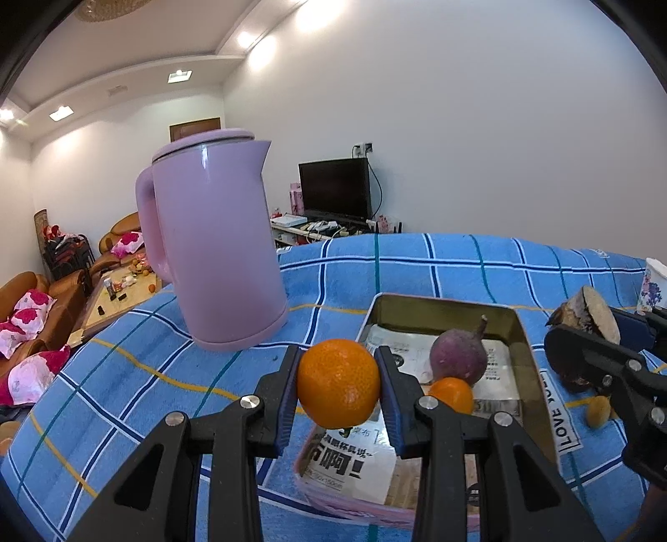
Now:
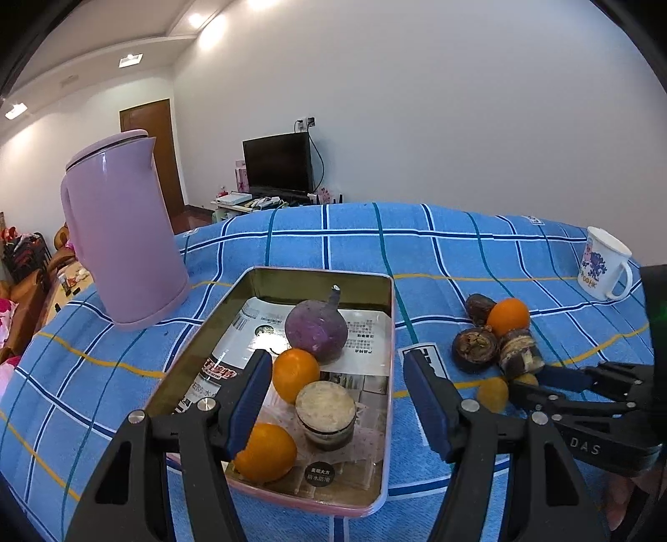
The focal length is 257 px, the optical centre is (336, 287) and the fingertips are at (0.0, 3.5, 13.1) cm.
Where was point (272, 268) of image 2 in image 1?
[400, 295]
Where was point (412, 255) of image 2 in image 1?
[510, 287]
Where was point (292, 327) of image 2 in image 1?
[446, 355]
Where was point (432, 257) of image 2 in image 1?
[526, 289]
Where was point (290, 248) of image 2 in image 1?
[399, 275]
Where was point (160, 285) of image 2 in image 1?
[260, 303]
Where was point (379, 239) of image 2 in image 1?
[481, 271]
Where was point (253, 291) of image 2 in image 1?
[377, 317]
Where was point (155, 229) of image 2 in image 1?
[259, 240]
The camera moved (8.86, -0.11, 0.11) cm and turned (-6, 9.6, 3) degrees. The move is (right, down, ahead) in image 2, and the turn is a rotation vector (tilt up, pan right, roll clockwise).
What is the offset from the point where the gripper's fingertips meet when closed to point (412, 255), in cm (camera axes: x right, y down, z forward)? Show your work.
Same point in image 1: (510, 287)
Lens distortion: too large to triangulate
Estimated depth ≈ 33.7 cm
Right of the camera ≈ 10.4 cm
Down from the camera ≈ -4.4 cm
Offset = (right, down, depth) - fingertips = (10.4, -4.4, 33.7) - (0.0, 3.5, 13.1) = (10.4, -7.9, 20.6) cm
Between the fingers? no
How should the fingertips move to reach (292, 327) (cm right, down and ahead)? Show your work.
Same point in image 1: (446, 355)
Lens distortion: too large to triangulate
Estimated depth ≈ 19.5 cm
Right of the camera = (x - centre x) × depth / focal length = (292 - 336) × 19.5 / 257 = -3.3 cm
Down from the camera = (y - centre y) × depth / focal length = (327 - 287) × 19.5 / 257 = 3.0 cm
Offset = (right, down, depth) - fingertips = (-3.3, 3.0, 19.5) - (0.0, 3.5, 13.1) = (-3.3, -0.5, 6.4) cm
Between the fingers? no
